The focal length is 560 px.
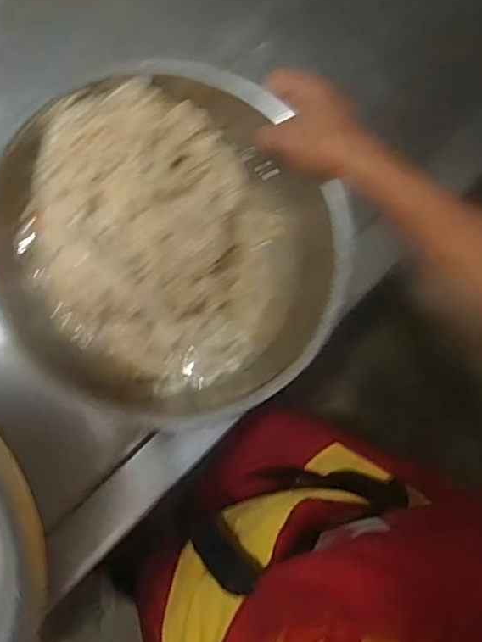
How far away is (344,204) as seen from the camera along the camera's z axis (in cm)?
53.6

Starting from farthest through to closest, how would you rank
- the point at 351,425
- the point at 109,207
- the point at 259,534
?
the point at 351,425 → the point at 259,534 → the point at 109,207

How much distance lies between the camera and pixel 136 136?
0.51 m

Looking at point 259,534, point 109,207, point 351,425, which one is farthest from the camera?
point 351,425

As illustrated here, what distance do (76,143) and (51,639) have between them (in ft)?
3.71

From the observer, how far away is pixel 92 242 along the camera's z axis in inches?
18.53

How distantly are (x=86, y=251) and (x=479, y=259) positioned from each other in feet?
1.02

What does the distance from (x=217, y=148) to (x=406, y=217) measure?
19.9cm

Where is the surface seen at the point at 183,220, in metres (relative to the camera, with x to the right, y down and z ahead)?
(-0.052, -0.088, 0.477)

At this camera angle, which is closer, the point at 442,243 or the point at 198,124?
the point at 442,243

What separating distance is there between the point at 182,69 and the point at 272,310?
258 millimetres

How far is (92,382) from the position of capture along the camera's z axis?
1.683ft

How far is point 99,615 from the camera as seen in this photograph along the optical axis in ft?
4.09

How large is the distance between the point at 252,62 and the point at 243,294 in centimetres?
29.3

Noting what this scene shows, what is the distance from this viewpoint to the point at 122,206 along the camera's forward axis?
0.47 metres

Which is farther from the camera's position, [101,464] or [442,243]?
[101,464]

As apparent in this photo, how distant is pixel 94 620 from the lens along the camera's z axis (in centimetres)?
124.4

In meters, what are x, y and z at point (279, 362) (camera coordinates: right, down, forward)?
(0.033, 0.039, 0.596)

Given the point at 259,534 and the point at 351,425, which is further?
the point at 351,425

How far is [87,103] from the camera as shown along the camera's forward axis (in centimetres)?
49.6

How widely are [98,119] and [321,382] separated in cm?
88.5

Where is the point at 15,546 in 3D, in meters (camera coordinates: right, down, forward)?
(-0.113, 0.111, 0.271)

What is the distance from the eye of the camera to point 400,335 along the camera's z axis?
1.20m
